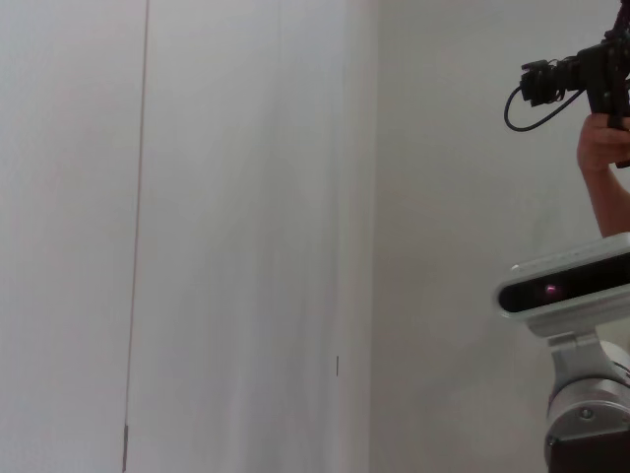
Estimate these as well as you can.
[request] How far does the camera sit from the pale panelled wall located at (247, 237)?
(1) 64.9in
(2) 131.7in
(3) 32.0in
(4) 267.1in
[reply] 3
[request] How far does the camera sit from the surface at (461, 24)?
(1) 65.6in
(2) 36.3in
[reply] 1
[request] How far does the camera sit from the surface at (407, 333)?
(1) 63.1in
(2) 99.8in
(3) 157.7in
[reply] 1
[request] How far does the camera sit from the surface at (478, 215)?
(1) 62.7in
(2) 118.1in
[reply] 1
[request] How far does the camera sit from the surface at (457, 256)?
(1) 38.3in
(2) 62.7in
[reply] 2
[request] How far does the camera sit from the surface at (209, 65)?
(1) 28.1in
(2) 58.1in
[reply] 1
